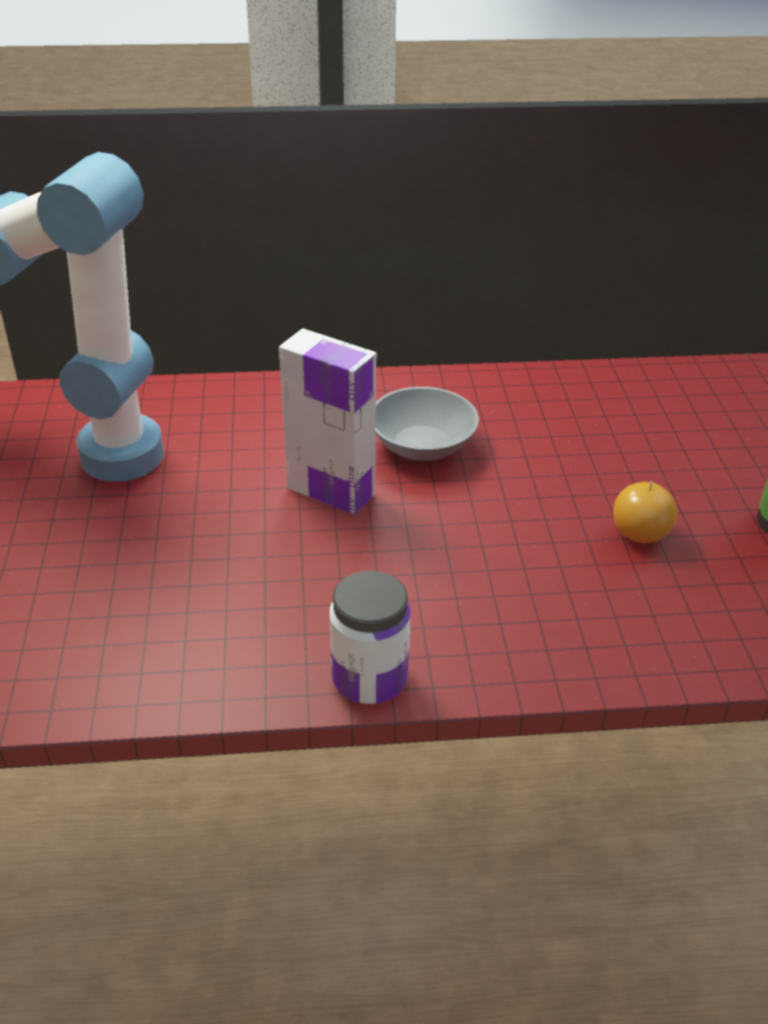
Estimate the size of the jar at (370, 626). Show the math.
Actual span ≈ 11.5 cm
Opposite edges: (370, 571), (370, 702)
Span in the image = 702 − 571 = 131 px
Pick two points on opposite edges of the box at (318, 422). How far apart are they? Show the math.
Actual span ≈ 9.7 cm
Opposite edges: (283, 422), (375, 422)
Span in the image = 375 − 283 = 92 px
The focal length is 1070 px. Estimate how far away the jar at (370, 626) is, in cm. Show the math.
Depth = focal length × actual span / span in the image = 1070 × 11.5 / 131 = 93.9 cm
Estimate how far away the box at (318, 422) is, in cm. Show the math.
Depth = focal length × actual span / span in the image = 1070 × 9.7 / 92 = 112.8 cm
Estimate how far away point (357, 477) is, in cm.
110.9
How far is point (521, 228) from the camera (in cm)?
157.5
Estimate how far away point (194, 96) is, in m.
4.557
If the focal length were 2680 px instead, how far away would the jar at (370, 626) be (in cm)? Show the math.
Depth = focal length × actual span / span in the image = 2680 × 11.5 / 131 = 235.3 cm
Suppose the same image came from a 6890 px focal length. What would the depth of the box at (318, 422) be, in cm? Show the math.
Depth = focal length × actual span / span in the image = 6890 × 9.7 / 92 = 726.4 cm
